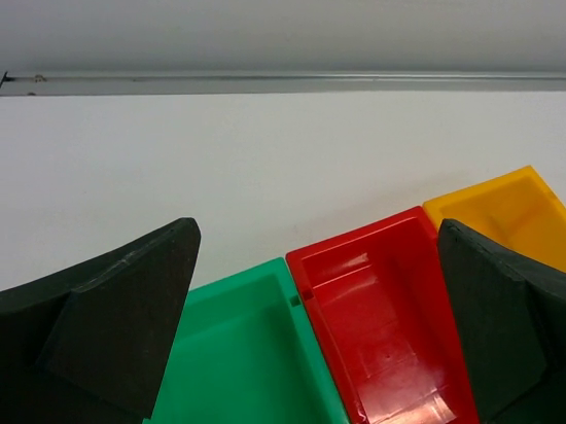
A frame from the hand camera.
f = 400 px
Question: Is the yellow bin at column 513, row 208 located at the right of the gripper, in this picture? (yes/no)
Answer: yes

Question: If the gripper moves 8 cm in the direction it points, is it still short of the yellow bin, or not? (yes/no)
Answer: yes

